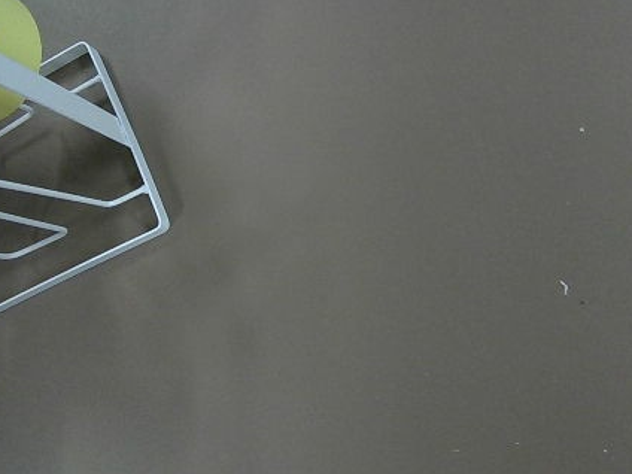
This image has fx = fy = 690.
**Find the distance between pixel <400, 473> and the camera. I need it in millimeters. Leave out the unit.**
388

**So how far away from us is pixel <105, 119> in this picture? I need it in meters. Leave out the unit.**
0.386

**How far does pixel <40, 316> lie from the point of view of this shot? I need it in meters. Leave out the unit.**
0.425

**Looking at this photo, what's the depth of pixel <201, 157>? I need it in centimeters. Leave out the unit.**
41.7

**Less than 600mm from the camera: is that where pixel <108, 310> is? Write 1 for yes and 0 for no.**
1

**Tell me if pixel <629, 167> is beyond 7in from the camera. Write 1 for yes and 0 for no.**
1

